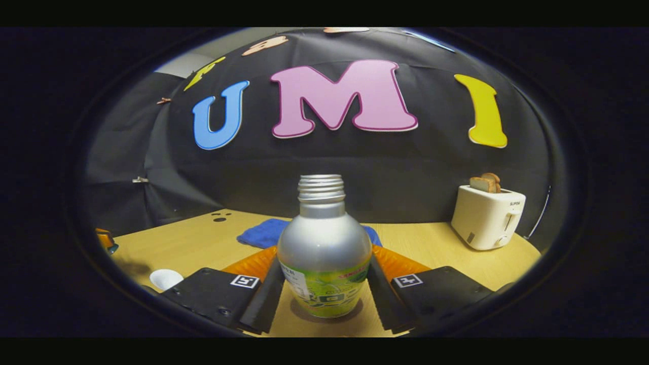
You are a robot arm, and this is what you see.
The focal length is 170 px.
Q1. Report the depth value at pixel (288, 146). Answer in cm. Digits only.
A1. 42.9

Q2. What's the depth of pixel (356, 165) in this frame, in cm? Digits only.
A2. 40.6

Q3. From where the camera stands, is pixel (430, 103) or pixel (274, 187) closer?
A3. pixel (430, 103)

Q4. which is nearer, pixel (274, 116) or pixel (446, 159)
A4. pixel (446, 159)

